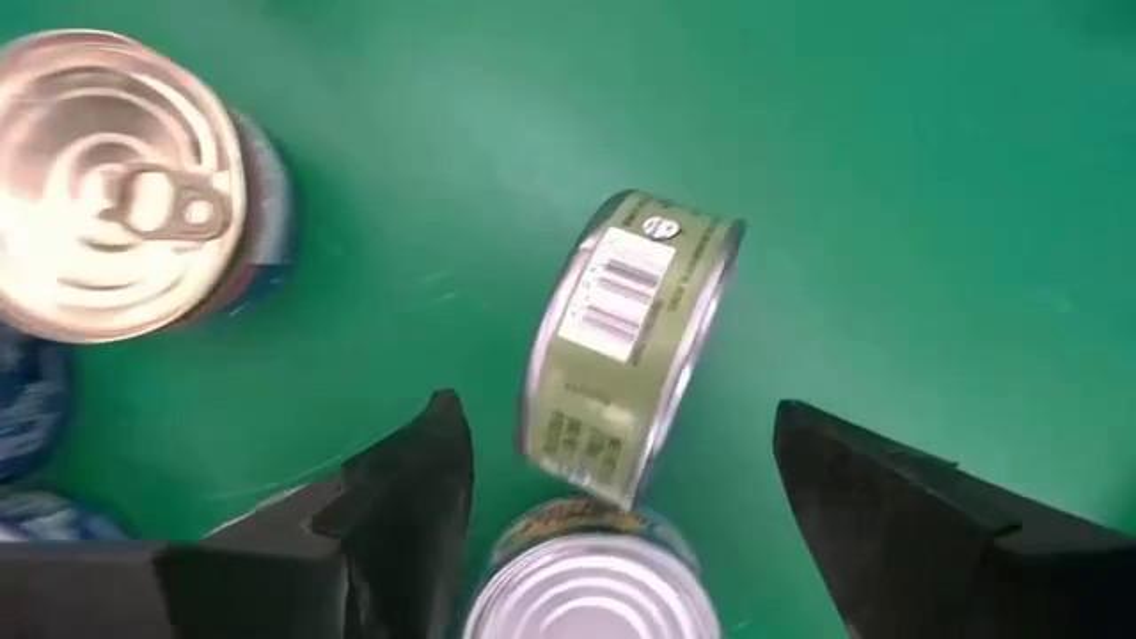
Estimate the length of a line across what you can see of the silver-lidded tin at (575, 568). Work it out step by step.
Real size ≈ 6.1 cm
Edge pixels: (490, 568), (694, 568)
Size in pixels = 694 - 490 = 204 px
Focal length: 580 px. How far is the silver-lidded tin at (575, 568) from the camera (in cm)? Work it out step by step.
Distance = focal length × real size / size in pixels = 580 × 6.1 / 204 = 17.3 cm
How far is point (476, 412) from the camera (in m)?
0.20
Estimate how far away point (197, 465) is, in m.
0.20
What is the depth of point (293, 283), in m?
0.20
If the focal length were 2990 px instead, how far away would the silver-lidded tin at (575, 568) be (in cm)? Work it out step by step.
Distance = focal length × real size / size in pixels = 2990 × 6.1 / 204 = 89.4 cm
